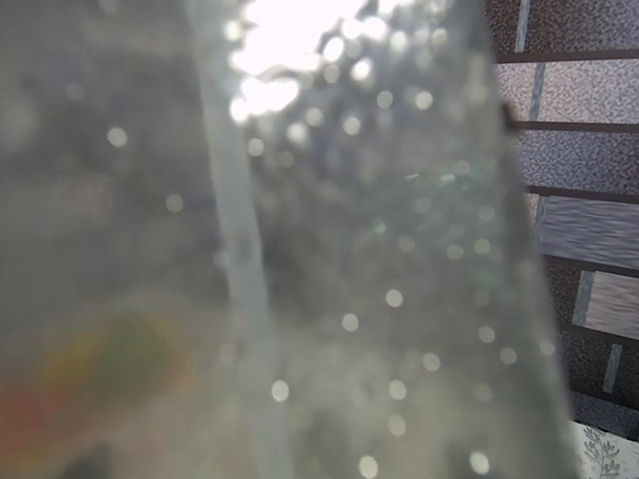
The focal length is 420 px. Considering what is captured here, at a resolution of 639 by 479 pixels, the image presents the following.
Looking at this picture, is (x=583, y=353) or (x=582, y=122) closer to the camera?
(x=582, y=122)

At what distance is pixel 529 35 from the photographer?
1.987 feet

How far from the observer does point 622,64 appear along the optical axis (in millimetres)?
570

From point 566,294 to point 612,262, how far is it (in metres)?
0.069

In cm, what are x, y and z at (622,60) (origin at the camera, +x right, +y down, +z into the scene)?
(37.4, -21.2, 57.0)

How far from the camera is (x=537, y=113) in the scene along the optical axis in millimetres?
624

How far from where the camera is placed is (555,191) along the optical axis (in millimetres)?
635

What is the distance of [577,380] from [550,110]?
0.370 m

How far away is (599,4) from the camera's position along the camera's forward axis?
22.24 inches

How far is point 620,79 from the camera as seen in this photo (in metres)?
0.575

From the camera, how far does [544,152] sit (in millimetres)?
631

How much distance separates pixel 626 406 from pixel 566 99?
41.2cm

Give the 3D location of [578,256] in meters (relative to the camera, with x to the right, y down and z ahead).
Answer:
(0.356, 0.020, 0.640)

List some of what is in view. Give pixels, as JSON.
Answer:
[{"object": "bottle", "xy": [218, 241]}]

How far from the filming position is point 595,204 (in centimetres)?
61.8

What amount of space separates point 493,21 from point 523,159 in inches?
7.41
